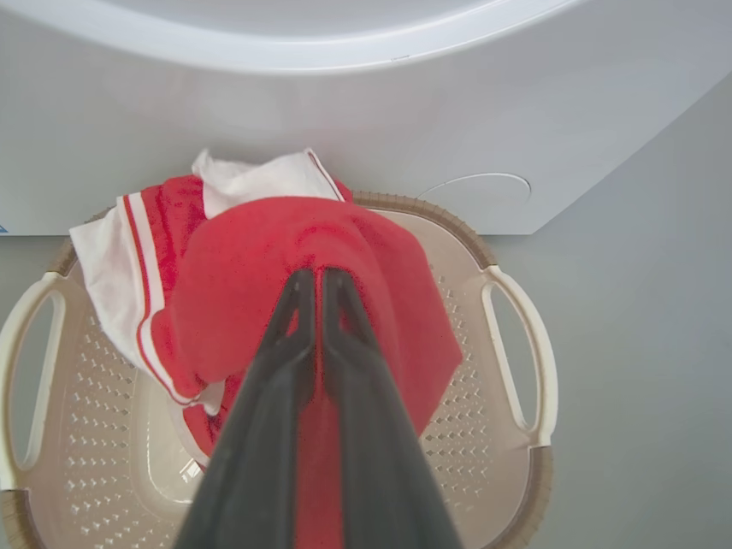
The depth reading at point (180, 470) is 34.3 centimeters.
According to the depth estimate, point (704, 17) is 23.7 centimeters from the camera.
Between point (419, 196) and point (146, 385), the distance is 29.2 centimeters.
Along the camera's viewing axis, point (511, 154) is 33.6 centimeters out.
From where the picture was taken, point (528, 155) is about 34.1 centimeters away.
